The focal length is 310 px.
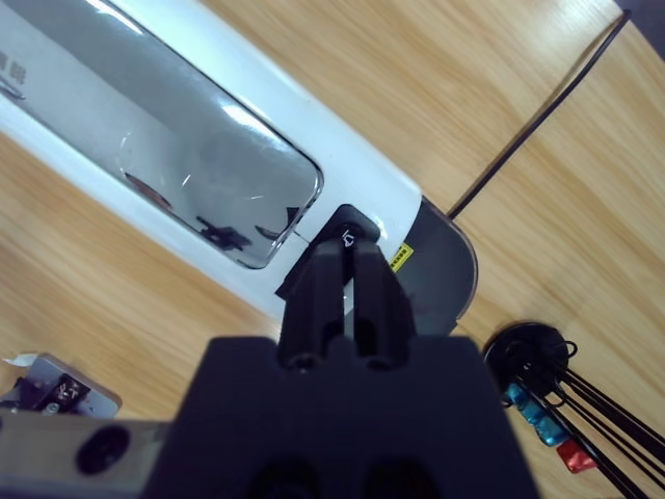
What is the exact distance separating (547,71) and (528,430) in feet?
1.432

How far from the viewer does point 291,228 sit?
11.9 centimetres

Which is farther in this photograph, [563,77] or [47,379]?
[47,379]

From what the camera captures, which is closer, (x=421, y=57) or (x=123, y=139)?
(x=123, y=139)

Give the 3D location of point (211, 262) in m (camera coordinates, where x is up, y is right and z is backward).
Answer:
(0.001, -0.055, -0.130)

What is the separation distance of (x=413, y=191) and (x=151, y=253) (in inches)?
12.22

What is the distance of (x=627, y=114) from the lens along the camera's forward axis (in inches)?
12.92

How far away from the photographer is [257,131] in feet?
0.373

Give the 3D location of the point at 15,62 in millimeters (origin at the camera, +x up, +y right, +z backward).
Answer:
(72, -117, -103)

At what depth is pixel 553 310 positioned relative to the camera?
37.6cm

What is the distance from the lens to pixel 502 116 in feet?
1.061

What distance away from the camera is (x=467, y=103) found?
0.319m

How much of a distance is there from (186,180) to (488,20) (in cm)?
34.9

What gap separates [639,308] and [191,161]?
517 mm

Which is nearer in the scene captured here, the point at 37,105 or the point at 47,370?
the point at 37,105

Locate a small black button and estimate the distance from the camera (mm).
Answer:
[351,227], 121 mm

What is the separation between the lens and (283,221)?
119 mm

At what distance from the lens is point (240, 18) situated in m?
0.292
